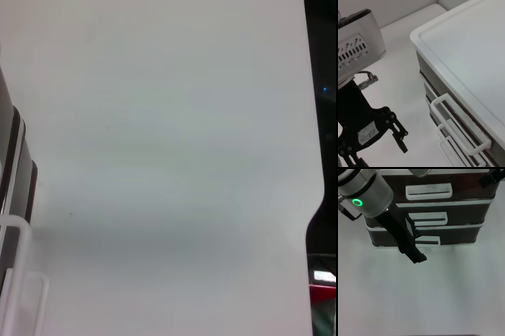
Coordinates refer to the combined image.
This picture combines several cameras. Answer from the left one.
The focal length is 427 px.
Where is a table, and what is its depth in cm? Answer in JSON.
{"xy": [174, 175], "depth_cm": 44.5}
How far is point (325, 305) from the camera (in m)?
0.714
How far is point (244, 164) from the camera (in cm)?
45.7
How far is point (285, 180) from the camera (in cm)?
45.3
